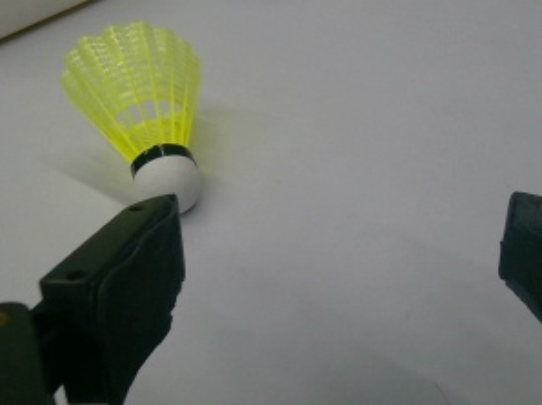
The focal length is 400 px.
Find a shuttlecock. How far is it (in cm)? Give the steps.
Location: (131, 73)
Edges: (101, 33), (197, 167)
Span in pixels = √((197 − 101)² + (167 − 33)²) = 165 px
Physical span ≈ 7.2 cm
Depth = focal length × physical span ÷ span in pixels = 400 × 7.2 ÷ 165 = 17.5 cm
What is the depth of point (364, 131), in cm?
20.7
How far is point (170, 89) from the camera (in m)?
0.18
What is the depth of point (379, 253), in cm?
15.5
